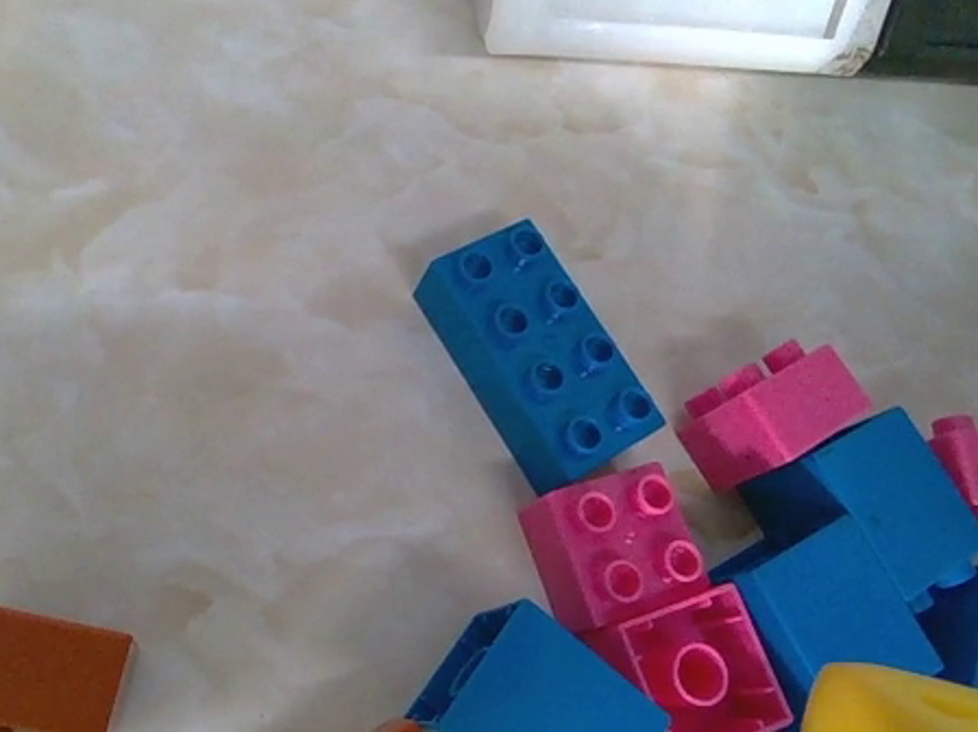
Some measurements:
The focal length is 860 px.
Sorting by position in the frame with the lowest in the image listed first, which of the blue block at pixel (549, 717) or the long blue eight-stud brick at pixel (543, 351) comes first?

the blue block

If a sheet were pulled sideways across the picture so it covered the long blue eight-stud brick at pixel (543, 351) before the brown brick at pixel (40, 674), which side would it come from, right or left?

right

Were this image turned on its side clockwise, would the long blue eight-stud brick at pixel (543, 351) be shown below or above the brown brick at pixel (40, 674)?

below

